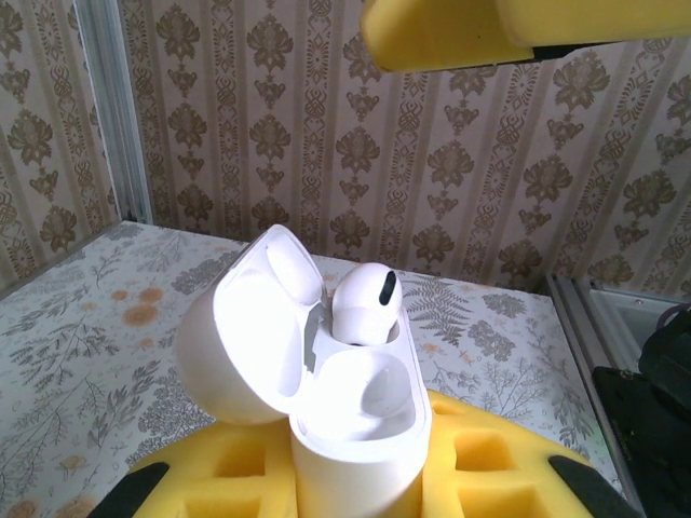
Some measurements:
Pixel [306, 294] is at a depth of 9 centimeters.
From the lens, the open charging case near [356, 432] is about 6 centimeters away.
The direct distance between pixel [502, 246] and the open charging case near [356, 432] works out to 66 centimeters.
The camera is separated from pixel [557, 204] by 62 centimeters.
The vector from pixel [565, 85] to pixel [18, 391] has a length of 71 centimeters.
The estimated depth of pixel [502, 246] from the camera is 67 centimeters.
